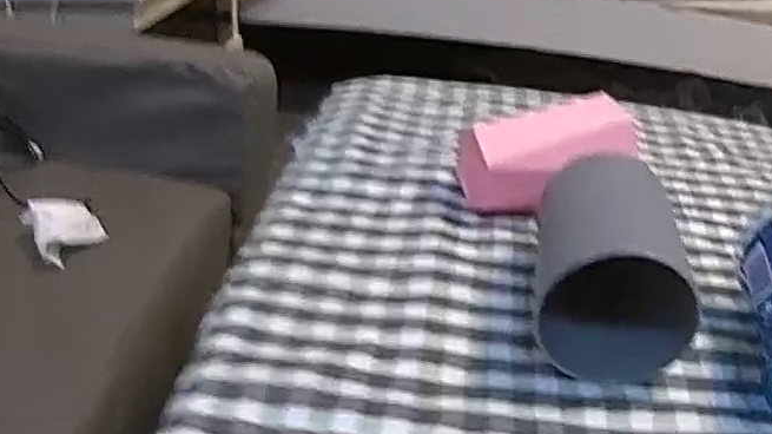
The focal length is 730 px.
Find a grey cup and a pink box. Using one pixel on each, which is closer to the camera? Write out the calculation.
Grey cup: pixel (613, 294), depth ≈ 33.7 cm
Pink box: pixel (508, 156), depth ≈ 39.9 cm
Compare the depths: 33.7 < 39.9
Closer: grey cup
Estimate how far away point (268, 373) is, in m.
0.30
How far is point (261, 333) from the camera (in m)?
0.32
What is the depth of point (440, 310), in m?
0.34
